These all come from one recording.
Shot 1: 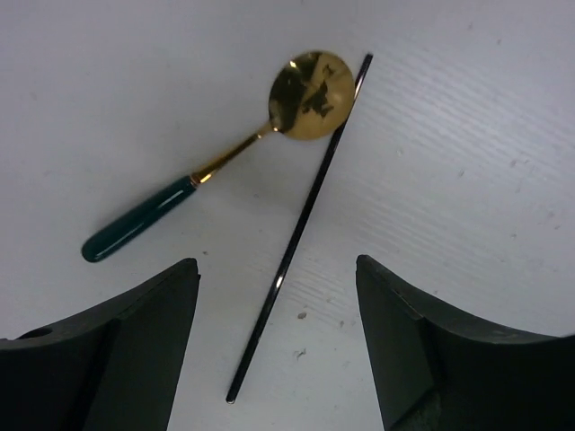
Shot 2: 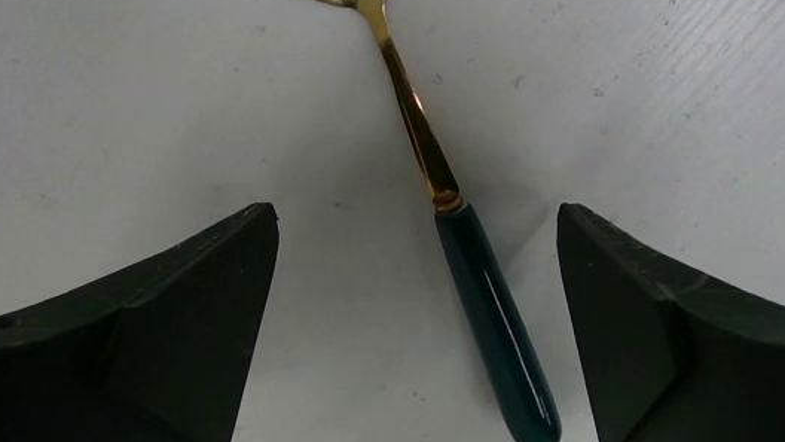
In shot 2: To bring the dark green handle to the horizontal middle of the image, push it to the left.
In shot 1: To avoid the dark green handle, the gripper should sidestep right.
